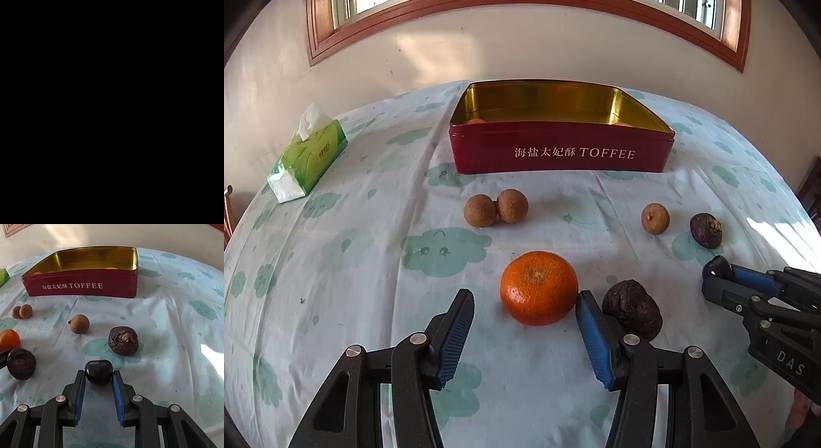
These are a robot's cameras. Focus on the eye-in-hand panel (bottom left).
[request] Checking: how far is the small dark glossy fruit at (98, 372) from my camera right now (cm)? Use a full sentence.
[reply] The small dark glossy fruit at (98, 372) has a depth from the camera of 11.2 cm.
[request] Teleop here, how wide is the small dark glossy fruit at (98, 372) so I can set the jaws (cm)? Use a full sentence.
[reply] The span of the small dark glossy fruit at (98, 372) from edge to edge is 2.6 cm.
